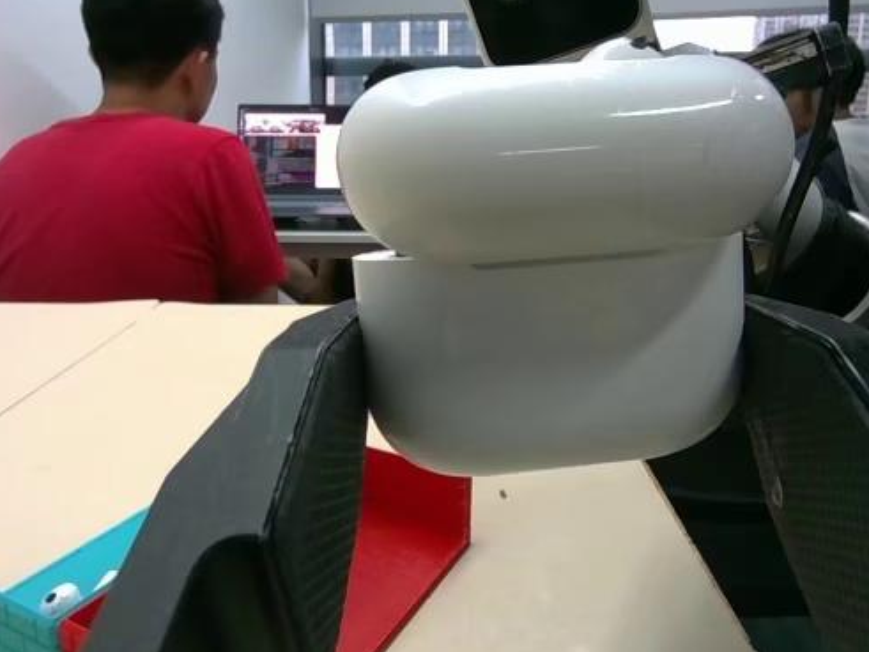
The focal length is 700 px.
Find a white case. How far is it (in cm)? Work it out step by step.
Position in the image: (547, 284)
Edges: (560, 64), (583, 464)
Size in the image = sqrt((583 - 560)^2 + (464 - 64)^2) = 401 px
Physical size ≈ 5.0 cm
Distance from the camera = focal length * physical size / size in the image = 700 * 5.0 / 401 = 8.7 cm
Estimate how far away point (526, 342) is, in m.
0.087
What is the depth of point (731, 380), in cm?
9.0
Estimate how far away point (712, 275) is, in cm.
8.6
